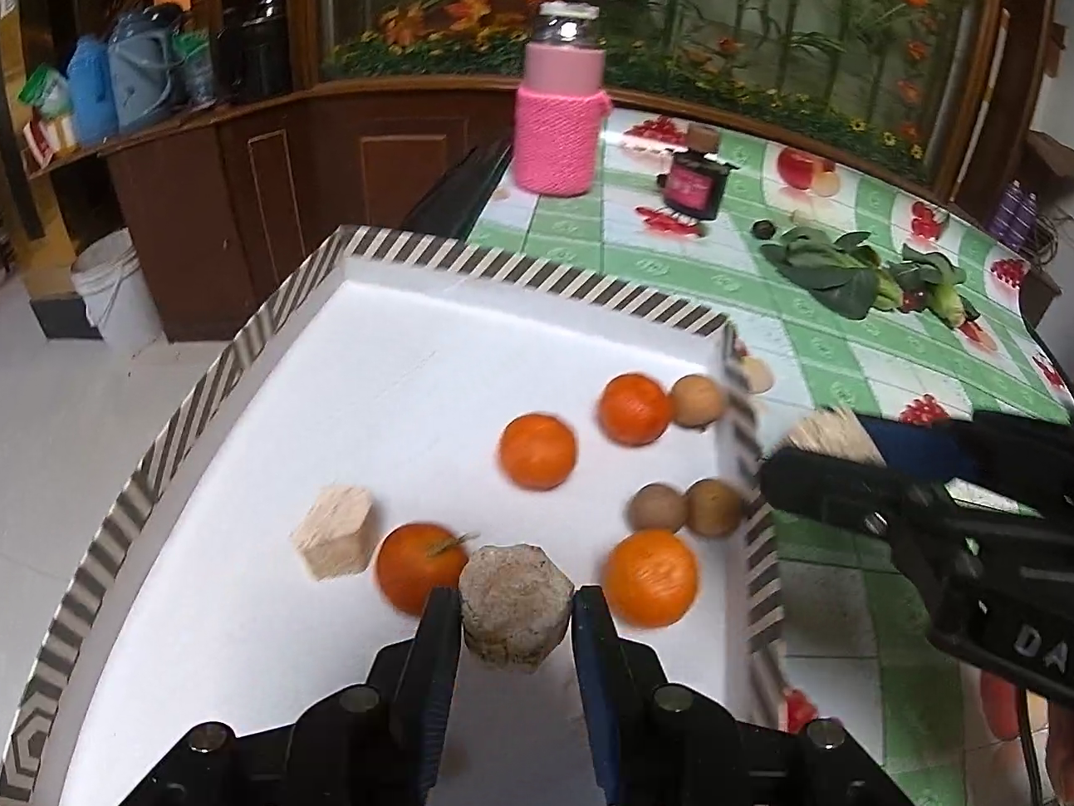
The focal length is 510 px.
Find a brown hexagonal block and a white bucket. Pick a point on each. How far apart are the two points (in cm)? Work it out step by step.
Brown hexagonal block: pixel (514, 605), depth ≈ 11.3 cm
White bucket: pixel (115, 283), depth ≈ 120.3 cm
Offset in the image plane ≈ 143.6 cm
Depth offset = 120.3 − 11.3 = 109.0 cm
Total distance = √(offset in the image plane² + depth offset²) = √(143.6² + 109.0²) = 180.3 cm
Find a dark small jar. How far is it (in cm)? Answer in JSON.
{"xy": [694, 184], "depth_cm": 40.2}
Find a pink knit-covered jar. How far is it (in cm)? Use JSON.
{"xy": [561, 103], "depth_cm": 35.0}
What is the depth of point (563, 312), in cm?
27.0
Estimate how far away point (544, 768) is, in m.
0.143
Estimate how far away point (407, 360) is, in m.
0.246
